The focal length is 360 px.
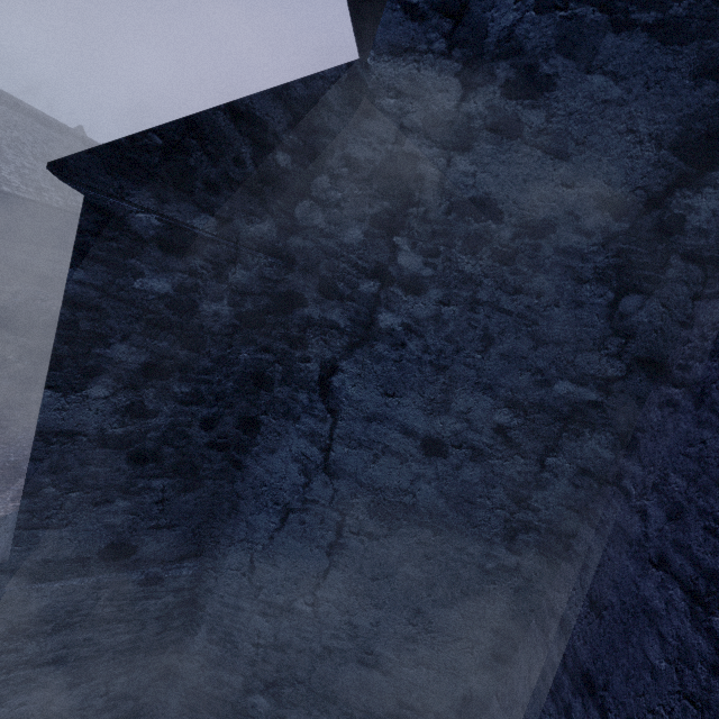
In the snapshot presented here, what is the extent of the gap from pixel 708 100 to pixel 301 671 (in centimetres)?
472

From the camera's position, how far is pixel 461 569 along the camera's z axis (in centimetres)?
257

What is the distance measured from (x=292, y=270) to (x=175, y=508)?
194 centimetres

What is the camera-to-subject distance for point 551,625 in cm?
234

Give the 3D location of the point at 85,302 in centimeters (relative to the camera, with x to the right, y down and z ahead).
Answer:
(-152, -32, 200)

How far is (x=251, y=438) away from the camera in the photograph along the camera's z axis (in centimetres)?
268

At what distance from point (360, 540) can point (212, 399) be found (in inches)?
58.6

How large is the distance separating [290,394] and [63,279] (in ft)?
74.0

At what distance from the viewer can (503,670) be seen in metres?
2.61

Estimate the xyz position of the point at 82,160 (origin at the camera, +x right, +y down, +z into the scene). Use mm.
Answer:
(-1372, -988, 1781)

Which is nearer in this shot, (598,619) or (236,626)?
(598,619)

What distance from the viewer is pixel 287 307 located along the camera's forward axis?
252cm

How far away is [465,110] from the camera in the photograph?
2209 mm

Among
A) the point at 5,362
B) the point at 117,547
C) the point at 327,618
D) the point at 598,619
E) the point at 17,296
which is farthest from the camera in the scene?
the point at 17,296

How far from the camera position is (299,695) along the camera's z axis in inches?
114

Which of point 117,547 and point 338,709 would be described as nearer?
point 117,547

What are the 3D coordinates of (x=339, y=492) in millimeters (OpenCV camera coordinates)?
(-145, 980, 2646)

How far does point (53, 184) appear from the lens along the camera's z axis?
25.8m

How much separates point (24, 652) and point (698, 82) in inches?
217

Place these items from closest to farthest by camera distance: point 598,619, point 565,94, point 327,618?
point 598,619 < point 565,94 < point 327,618

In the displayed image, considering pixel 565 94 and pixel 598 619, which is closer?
pixel 598 619

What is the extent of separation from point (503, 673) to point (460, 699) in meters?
0.40

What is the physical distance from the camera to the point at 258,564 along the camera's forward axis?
9.23 ft
